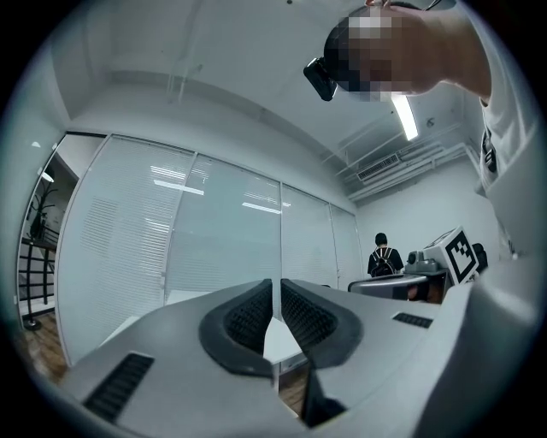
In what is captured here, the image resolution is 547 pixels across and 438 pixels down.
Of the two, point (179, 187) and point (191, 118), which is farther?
point (191, 118)

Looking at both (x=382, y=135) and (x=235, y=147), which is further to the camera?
(x=382, y=135)

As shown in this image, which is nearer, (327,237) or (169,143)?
(169,143)

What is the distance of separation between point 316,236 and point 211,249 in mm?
1309

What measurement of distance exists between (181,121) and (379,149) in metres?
3.28

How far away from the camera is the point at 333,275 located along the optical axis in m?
1.66

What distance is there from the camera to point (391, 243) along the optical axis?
6.215ft

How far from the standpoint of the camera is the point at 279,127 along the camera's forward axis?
1968 mm

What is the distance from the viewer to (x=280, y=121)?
1854mm

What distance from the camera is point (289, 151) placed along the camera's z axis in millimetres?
1961

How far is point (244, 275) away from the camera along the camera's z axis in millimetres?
1060

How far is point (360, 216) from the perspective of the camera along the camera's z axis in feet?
8.58

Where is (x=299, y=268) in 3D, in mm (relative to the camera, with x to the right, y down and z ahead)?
(299, 565, 1380)

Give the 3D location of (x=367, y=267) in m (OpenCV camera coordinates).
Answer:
(1.897, 0.996, 2.171)

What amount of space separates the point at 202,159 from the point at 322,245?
1.82 metres

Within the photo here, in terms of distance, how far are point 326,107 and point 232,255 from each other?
7.476 feet

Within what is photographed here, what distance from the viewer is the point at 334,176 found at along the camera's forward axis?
2.61 m

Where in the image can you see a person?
[385, 253]
